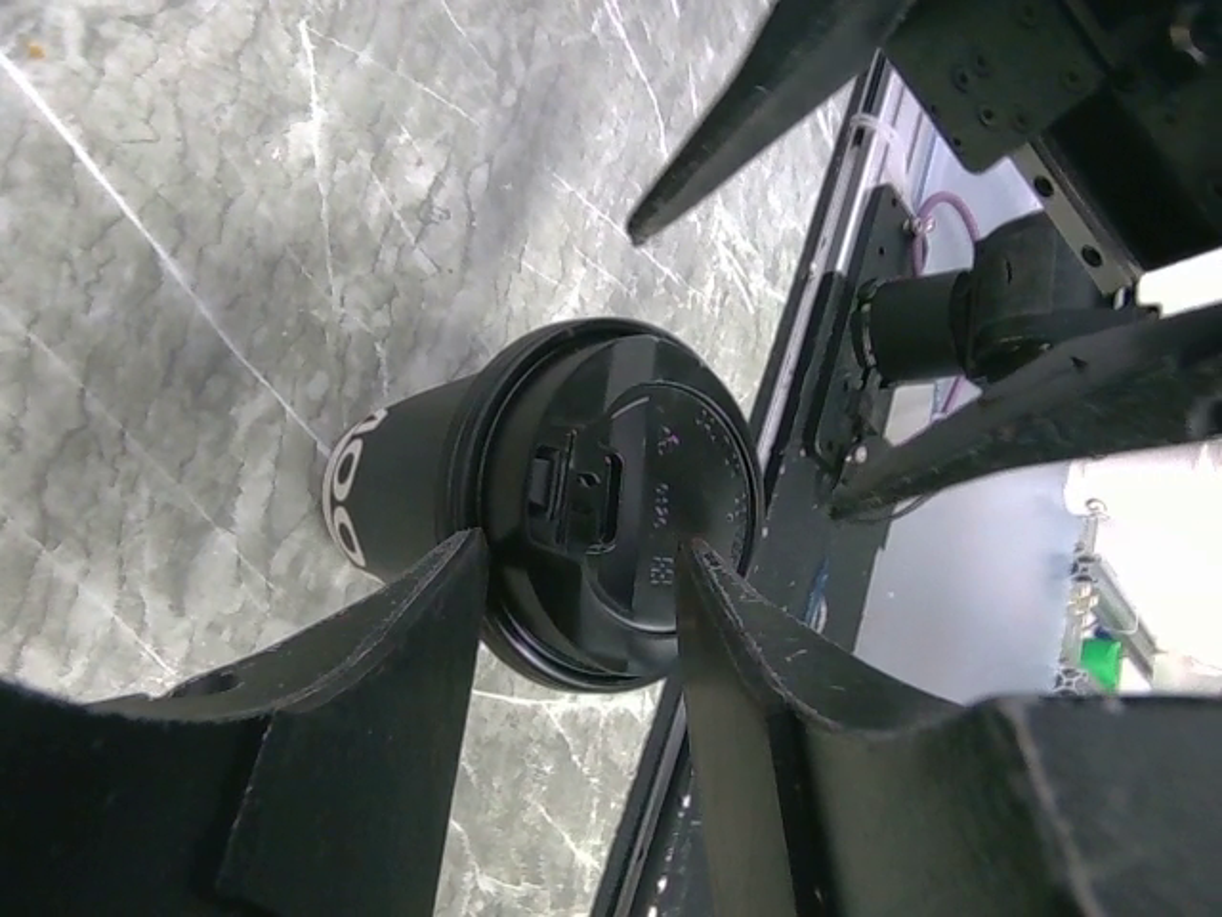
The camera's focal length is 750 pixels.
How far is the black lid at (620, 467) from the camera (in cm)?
17.0
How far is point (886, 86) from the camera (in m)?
0.506
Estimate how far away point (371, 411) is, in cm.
25.7
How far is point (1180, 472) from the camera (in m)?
0.696
